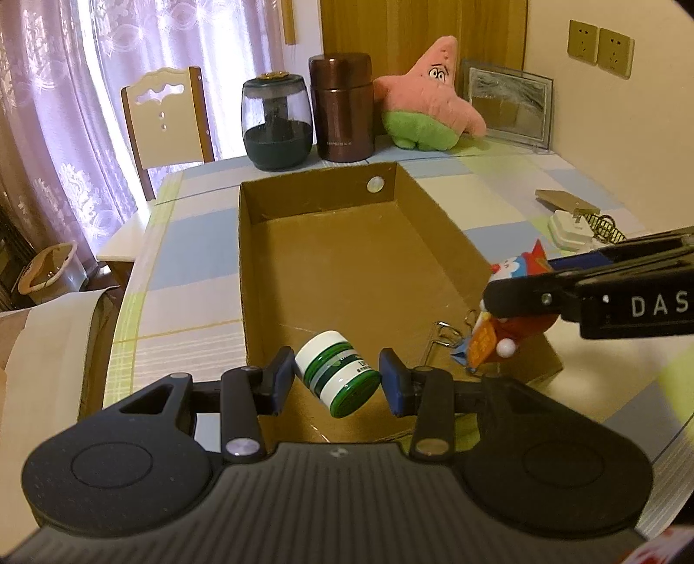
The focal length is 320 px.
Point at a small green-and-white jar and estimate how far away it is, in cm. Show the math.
Location: (333, 371)
Endpoints: (312, 392), (358, 353)
Size in the image = √((358 - 312)² + (392 - 353)²) = 60 px
Physical size ≈ 2.7 cm
Distance = focal length · physical size / size in the image = 320 · 2.7 / 60 = 14.4 cm
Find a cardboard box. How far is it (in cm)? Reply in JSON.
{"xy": [352, 261], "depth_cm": 36.3}
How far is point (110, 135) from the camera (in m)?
1.088
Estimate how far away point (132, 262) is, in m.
0.976
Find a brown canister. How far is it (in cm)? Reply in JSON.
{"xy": [341, 77], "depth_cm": 46.0}
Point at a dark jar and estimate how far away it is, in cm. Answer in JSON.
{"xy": [276, 108], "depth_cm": 48.2}
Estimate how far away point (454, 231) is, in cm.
31.5
